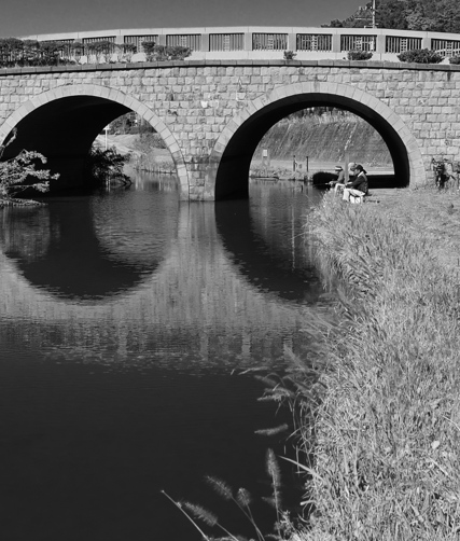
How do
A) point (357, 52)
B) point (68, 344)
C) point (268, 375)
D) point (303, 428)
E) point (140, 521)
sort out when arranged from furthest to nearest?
point (357, 52) > point (68, 344) > point (268, 375) > point (303, 428) > point (140, 521)

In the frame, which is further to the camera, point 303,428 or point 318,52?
point 318,52

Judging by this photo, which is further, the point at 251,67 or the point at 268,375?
the point at 251,67

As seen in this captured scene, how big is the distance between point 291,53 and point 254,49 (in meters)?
1.42

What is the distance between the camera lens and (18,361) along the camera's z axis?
9552 millimetres

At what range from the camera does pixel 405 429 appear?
5.46m

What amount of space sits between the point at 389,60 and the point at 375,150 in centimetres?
2530

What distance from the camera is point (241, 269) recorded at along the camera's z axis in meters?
16.0

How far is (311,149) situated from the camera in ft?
192

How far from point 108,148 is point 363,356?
40.2m

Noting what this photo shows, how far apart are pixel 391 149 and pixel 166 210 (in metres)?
9.49

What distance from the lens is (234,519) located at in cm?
551

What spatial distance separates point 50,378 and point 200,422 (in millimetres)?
2202

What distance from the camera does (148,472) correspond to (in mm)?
6327

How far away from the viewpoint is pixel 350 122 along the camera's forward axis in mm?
56144

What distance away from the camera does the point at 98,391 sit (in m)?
8.38

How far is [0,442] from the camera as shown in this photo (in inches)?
277

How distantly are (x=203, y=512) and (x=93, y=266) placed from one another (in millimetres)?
12341

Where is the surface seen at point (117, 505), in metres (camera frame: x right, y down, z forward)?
(-0.77, 1.62, 5.78)

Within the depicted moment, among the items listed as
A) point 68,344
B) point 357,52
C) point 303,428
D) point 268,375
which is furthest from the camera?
point 357,52

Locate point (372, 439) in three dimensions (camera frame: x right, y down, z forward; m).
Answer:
(0.93, 1.10, 5.44)

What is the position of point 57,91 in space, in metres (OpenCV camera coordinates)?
(-5.93, -6.16, 29.41)

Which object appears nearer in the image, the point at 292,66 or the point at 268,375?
the point at 268,375
